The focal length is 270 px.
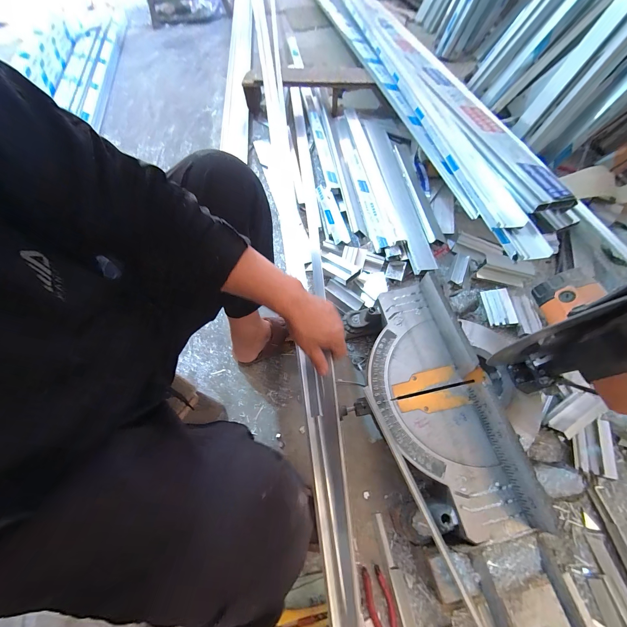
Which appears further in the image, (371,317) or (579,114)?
(579,114)

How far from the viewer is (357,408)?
0.570m

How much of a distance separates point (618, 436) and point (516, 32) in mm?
1585

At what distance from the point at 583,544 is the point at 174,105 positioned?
200.0cm

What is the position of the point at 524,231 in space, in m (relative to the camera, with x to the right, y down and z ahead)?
(0.476, -0.185, 0.617)

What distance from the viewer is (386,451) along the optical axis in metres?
0.628

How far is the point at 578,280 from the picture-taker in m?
0.481

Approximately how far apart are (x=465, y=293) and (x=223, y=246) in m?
0.619

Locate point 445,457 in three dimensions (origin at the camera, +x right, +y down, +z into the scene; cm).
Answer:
(24.2, 26.3, 49.9)

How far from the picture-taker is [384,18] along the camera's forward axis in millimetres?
1445

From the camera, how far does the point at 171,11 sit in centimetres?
175.2

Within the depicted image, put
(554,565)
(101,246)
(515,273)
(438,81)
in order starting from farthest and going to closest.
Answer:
(438,81) → (515,273) → (554,565) → (101,246)

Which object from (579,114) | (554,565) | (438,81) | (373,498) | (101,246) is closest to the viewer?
(101,246)

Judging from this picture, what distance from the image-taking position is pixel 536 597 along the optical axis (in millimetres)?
495

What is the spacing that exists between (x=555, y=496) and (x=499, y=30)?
7.149ft

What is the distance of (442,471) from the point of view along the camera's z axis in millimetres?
489

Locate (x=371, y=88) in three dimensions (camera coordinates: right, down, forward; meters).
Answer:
(0.239, -0.930, 1.131)

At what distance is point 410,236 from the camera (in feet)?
2.801

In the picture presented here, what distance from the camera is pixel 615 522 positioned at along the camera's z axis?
21.10 inches

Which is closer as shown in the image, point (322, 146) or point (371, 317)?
point (371, 317)

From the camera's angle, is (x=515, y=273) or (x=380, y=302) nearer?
(x=380, y=302)

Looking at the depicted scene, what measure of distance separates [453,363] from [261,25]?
73.62 inches

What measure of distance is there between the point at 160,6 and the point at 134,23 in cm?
21.2
